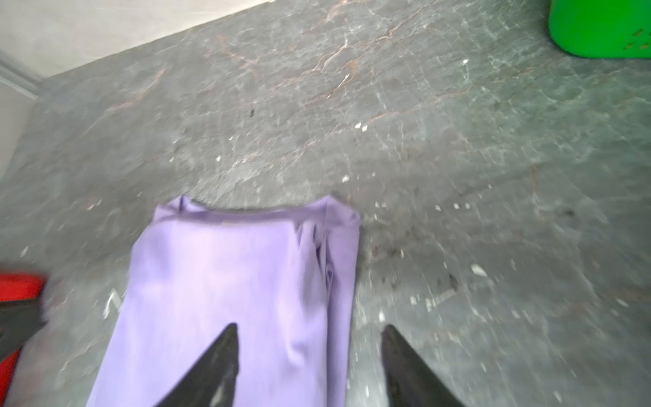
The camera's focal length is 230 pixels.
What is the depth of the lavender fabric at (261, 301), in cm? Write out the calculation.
True size ~ 20.4 cm
Edges: (124, 301), (352, 301)
Size in pixels = 352 - 124 = 228 px
Distance = focal length * true size / size in pixels = 230 * 20.4 / 228 = 20.6 cm
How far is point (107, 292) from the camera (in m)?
0.262
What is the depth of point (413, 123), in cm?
21.1
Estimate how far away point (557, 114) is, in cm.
17.8
